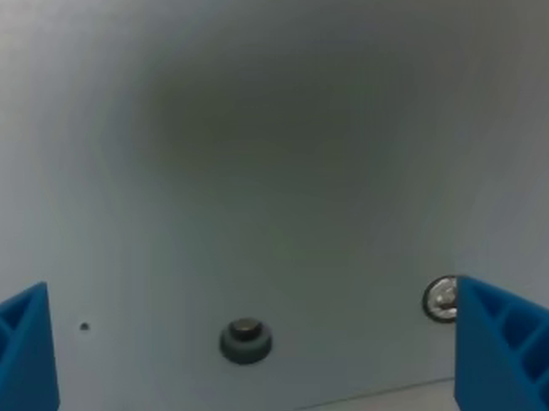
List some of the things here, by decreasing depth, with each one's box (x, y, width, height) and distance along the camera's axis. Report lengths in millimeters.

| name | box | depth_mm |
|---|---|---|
| black rubber grommet | [219, 318, 54, 48] | 354 |
| silver metal screw | [423, 276, 35, 47] | 350 |

